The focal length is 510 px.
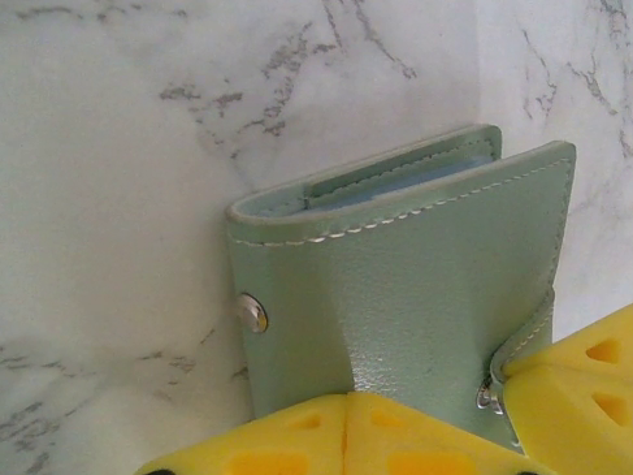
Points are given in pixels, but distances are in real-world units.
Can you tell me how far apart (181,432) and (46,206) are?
44mm

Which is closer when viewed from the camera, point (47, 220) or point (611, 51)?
point (47, 220)

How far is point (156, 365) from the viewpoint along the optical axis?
79 mm

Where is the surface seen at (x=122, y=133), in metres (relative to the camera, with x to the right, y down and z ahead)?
(-0.025, -0.013, 0.068)

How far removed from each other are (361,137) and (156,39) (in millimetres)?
41

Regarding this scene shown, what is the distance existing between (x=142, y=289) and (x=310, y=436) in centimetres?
3.2

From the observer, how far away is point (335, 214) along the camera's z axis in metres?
0.074

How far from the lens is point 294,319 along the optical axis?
7.7 centimetres

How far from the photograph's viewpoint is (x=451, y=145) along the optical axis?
10.8 cm

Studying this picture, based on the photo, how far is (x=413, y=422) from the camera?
0.075 meters

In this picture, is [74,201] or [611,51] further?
[611,51]

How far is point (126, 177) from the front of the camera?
0.227 feet

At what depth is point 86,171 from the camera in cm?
6.6

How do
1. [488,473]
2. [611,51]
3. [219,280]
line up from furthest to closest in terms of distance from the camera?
[611,51], [219,280], [488,473]

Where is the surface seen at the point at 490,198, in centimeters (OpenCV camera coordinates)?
(3.2, -0.7, 9.1)

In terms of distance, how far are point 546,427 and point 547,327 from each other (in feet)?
0.103

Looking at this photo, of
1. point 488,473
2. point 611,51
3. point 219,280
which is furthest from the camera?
point 611,51

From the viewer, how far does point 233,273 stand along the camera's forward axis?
8.0 centimetres

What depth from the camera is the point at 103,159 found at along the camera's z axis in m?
0.067

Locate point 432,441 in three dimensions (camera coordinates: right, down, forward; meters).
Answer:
(0.016, 0.029, 0.069)
